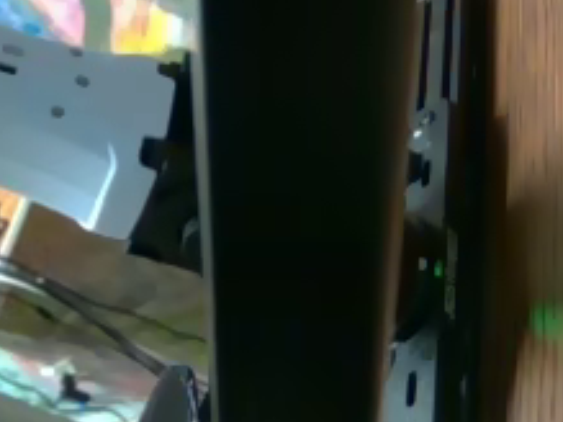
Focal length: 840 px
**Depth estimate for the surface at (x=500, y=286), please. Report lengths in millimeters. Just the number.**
396

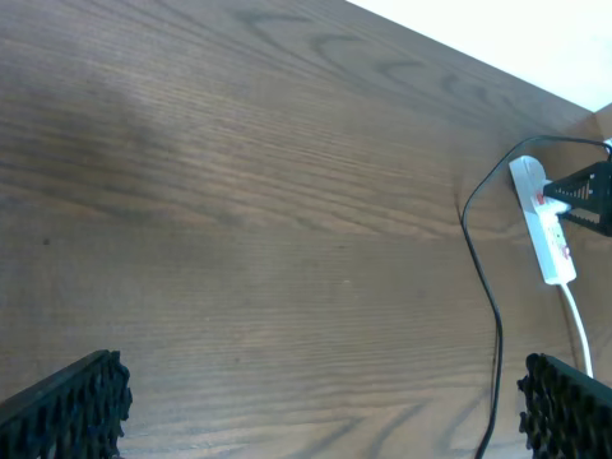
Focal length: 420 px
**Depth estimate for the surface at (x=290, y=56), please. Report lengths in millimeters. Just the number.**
485

